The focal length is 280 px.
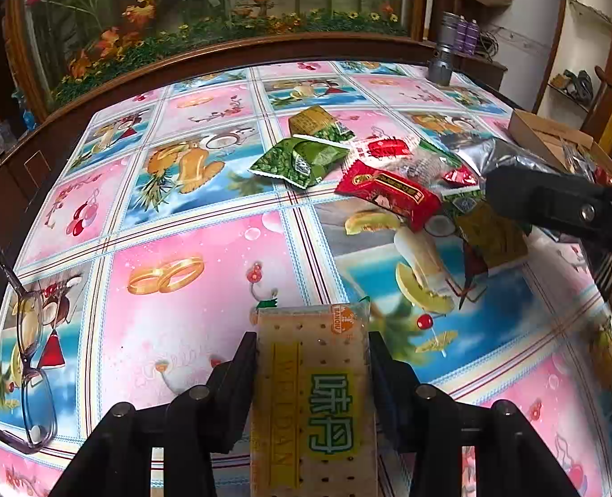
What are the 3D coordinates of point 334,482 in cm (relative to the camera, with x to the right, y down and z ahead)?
(0.9, 7.8, 6.8)

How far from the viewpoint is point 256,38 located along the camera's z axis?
88.3 cm

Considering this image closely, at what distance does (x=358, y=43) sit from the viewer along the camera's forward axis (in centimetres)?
99.8

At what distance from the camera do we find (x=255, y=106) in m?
0.309

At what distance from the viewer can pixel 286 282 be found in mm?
148

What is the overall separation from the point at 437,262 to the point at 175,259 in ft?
0.533

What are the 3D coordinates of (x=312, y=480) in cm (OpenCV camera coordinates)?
(0.1, 7.7, 6.9)

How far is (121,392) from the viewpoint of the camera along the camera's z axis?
107mm

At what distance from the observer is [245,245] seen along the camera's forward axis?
16.5cm

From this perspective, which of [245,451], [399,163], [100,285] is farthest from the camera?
[399,163]

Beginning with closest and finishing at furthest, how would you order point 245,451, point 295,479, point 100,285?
point 295,479, point 245,451, point 100,285

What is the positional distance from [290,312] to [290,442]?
0.173ft

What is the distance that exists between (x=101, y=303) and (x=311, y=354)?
0.141 m

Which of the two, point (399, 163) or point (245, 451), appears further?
point (399, 163)

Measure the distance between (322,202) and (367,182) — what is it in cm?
3.4

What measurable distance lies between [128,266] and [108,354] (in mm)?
61

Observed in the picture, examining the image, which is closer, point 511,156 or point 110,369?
point 511,156

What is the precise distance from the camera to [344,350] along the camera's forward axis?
0.330 ft

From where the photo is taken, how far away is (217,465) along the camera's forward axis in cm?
8.8

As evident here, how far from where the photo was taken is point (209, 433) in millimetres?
60

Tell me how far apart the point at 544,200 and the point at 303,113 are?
201mm

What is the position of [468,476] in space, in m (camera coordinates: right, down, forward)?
(0.074, 0.103, 0.076)

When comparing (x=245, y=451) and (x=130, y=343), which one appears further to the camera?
(x=130, y=343)
